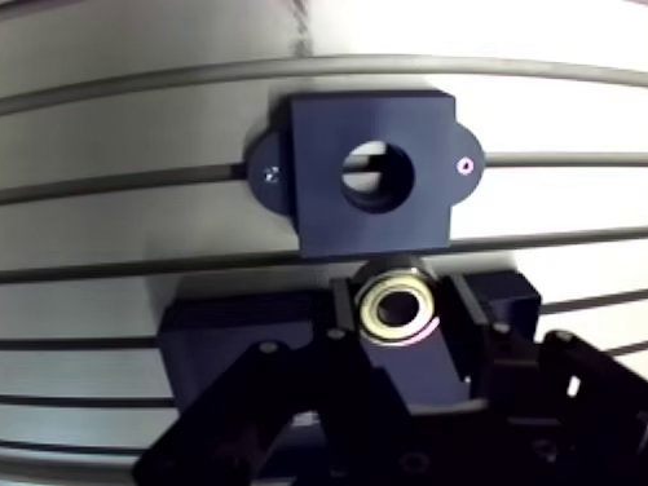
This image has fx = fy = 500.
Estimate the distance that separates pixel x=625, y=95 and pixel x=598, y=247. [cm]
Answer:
9.8
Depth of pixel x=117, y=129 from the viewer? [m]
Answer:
0.227
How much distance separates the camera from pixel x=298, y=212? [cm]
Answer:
22.8
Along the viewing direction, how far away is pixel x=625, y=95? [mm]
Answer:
241
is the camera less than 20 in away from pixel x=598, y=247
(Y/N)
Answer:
Y
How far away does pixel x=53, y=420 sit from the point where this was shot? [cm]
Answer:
30.4
